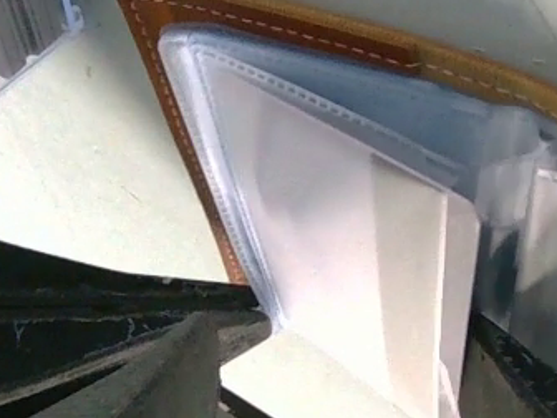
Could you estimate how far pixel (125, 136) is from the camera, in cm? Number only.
19.1
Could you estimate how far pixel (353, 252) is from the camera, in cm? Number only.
13.4
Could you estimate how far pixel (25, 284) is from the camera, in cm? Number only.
14.2
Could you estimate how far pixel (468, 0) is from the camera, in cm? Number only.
9.8
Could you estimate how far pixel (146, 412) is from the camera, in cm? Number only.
9.2
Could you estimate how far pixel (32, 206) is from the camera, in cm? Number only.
27.9
